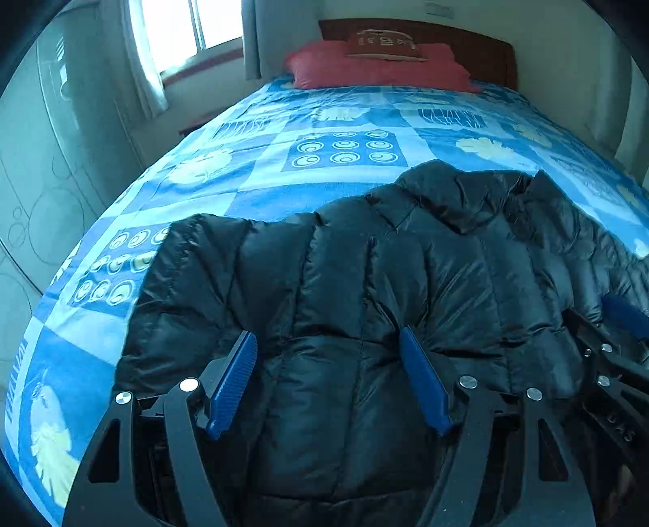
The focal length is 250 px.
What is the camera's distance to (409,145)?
1.021ft

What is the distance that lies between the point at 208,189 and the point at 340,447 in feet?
1.044

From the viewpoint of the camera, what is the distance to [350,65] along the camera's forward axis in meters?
0.735

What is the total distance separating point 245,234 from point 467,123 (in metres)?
0.509

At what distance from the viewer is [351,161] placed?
0.287 meters

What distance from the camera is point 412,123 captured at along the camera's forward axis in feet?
1.259

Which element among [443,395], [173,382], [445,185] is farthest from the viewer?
[445,185]

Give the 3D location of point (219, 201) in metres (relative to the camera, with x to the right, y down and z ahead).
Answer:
(-0.124, -0.082, 0.263)

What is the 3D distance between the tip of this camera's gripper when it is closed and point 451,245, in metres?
0.093

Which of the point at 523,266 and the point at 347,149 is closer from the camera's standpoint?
the point at 523,266

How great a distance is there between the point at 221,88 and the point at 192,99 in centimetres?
24.6

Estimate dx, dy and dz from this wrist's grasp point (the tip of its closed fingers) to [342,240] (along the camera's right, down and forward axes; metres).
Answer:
(0.010, -0.053, 0.014)

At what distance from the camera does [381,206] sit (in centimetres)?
17.6

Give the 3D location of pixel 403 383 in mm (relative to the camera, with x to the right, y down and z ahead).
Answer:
(35, 50, 99)

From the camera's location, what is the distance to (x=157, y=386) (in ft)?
0.297

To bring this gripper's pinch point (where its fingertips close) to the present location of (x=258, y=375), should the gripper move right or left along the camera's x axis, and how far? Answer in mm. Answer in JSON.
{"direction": "left", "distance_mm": 31}

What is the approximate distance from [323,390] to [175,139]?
1998mm

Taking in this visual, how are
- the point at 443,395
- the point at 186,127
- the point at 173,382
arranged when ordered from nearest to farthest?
the point at 443,395, the point at 173,382, the point at 186,127

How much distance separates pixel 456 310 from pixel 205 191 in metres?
0.311

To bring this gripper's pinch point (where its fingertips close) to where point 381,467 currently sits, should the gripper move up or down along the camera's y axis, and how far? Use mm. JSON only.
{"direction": "down", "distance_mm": 43}

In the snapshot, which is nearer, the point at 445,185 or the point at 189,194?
the point at 445,185

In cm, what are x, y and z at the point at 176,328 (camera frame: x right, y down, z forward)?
(-7.7, 2.9, 10.9)

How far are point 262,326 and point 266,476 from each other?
0.073 metres

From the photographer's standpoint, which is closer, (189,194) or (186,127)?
(189,194)

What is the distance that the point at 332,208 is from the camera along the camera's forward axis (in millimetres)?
172

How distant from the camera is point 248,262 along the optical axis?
135 mm

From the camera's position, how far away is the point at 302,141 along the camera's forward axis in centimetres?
35.4
